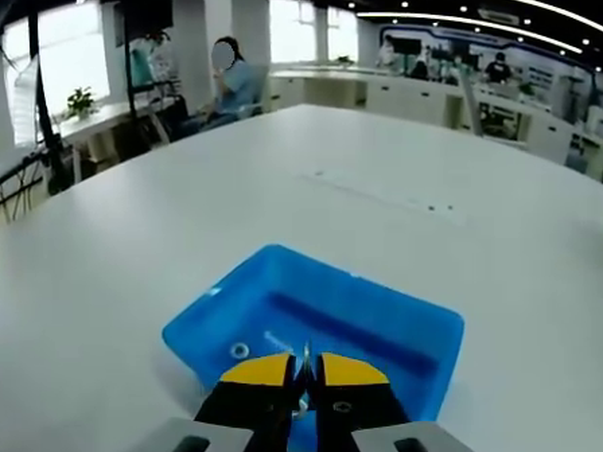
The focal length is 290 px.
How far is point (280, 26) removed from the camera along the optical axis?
4.340 meters

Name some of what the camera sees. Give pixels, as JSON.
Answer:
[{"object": "thin tweezers", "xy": [306, 350]}]

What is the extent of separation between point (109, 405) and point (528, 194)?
67.4 centimetres

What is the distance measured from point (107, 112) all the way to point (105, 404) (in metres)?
2.717

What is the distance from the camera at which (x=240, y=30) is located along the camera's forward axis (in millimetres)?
3133

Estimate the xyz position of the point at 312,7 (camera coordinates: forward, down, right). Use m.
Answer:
(4.566, -4.460, 0.232)

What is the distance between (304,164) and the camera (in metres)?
0.529

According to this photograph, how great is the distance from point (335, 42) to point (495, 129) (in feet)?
12.102

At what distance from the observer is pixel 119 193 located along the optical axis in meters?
0.468

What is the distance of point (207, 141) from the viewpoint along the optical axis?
2.283 ft

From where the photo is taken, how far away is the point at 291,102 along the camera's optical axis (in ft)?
10.237

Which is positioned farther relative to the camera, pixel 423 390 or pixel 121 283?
pixel 121 283

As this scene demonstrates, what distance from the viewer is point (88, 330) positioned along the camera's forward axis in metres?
0.211

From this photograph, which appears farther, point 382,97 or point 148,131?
point 382,97

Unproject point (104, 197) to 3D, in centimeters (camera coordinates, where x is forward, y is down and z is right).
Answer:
(45.9, -5.3, -38.5)

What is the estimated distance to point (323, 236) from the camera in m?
0.338

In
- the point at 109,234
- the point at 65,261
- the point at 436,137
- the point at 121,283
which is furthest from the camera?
the point at 436,137

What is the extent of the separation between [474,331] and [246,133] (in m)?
0.701
